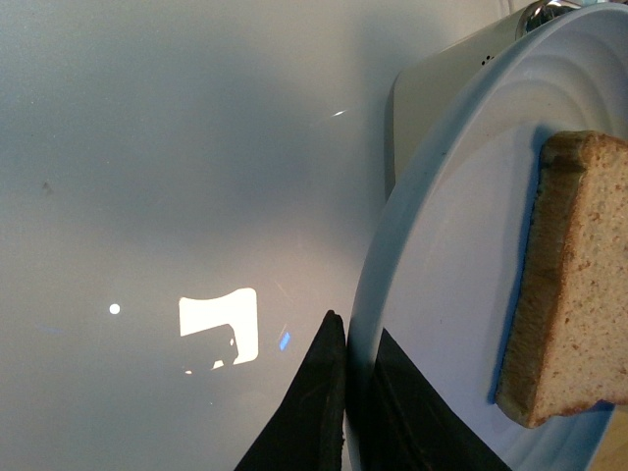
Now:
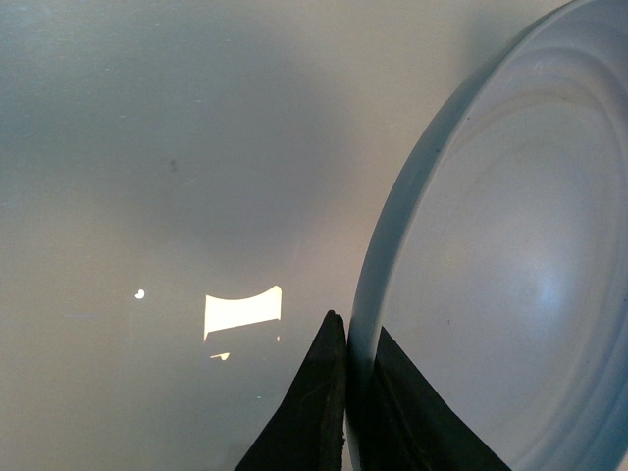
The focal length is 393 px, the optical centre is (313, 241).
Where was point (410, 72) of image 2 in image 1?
[296, 73]
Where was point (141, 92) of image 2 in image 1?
out of view
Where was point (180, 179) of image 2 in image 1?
[51, 199]
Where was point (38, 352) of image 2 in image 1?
out of view
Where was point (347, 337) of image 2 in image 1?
on the gripper
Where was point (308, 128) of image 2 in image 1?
[189, 137]
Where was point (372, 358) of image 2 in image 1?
on the gripper
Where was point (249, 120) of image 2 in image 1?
[123, 134]
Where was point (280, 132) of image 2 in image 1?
[158, 144]
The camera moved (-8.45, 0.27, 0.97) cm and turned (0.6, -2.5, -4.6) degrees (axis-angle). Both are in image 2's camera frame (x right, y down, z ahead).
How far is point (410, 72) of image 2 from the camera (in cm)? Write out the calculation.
In image 1: (296, 73)
Lens distortion: small
Without the rotation = (296, 73) rotated by (-0.6, 2.5, 4.6) degrees = (326, 78)
Shift in x = 326 − 410 = -84 px
Pixels from centre = 326 − 313 = 13 px
Depth = (focal length × move right − pixels from centre × move ahead) ÷ shift = (393 × (-8.45) − 13 × 0.97) ÷ (-84) = (-3320.85 − 12.61) ÷ (-84) = -3333.46 ÷ (-84) = 39.7 cm
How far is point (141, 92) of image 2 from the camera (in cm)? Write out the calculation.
In image 1: out of view, so can't triangulate
Depth ≈ 28.7 cm
